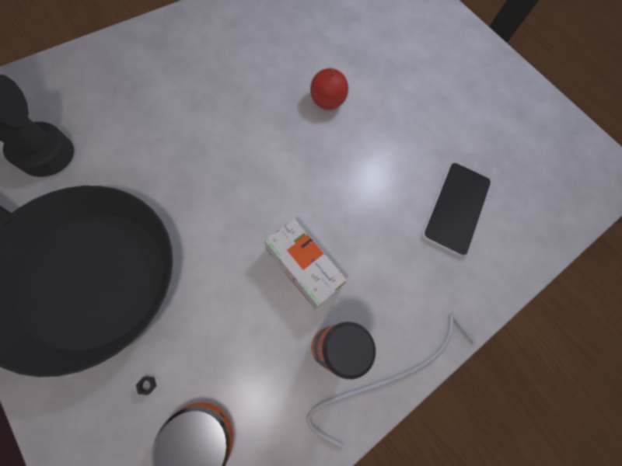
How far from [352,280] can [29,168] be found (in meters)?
0.490

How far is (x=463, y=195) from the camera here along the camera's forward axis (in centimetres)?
51.3

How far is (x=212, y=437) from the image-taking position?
0.350 m

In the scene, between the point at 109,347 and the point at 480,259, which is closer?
the point at 109,347

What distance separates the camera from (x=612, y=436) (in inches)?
49.11

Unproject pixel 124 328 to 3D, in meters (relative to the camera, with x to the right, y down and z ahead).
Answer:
(-0.244, 0.126, 0.407)

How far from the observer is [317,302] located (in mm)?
398

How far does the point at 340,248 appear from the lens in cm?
47.3

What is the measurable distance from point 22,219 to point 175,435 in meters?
0.342

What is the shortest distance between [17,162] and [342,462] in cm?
59.4

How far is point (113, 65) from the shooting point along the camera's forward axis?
548mm

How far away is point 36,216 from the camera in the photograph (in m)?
0.421

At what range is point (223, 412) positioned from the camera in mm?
384

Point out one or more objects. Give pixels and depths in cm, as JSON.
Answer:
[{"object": "box", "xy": [305, 263], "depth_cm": 41.4}, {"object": "can", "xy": [344, 349], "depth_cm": 29.9}, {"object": "pan", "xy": [78, 278], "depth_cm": 42.3}, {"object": "phone", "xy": [456, 210], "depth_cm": 50.3}]

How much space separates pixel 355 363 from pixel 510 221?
388 millimetres

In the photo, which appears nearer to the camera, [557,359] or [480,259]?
[480,259]

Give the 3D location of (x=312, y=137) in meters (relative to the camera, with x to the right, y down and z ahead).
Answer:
(0.002, -0.165, 0.535)
